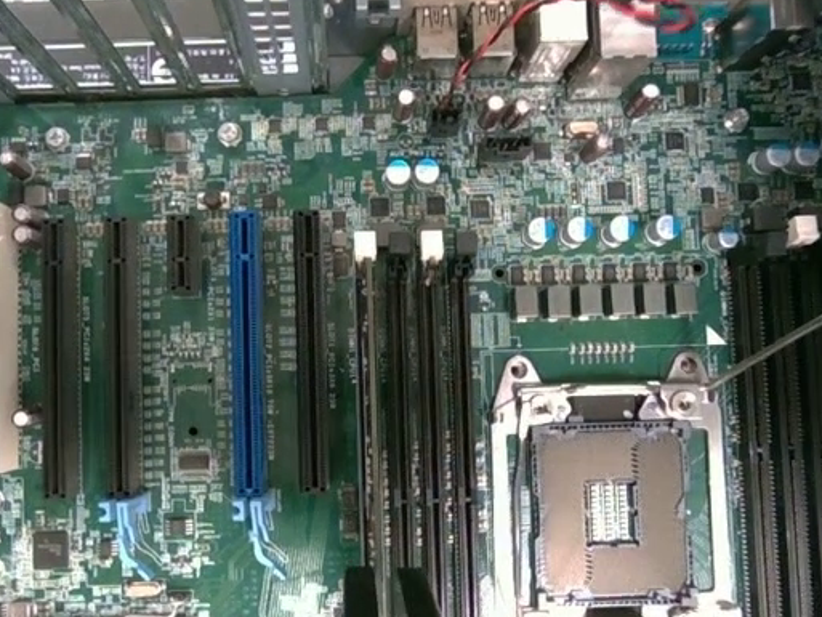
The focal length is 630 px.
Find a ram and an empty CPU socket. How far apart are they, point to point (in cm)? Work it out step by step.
Ram: at (374, 441), depth ≈ 20.2 cm
Empty CPU socket: at (612, 505), depth ≈ 20.4 cm
Gap in the image plane ≈ 8.1 cm
Depth gap = 20.4 - 20.2 = 0.2 cm
Straight-line distance = sqrt(gap in the image plane^2 + depth gap^2) = sqrt(8.1^2 + 0.2^2) = 8.1 cm
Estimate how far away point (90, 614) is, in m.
0.204
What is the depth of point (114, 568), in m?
0.205
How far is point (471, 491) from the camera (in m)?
0.203
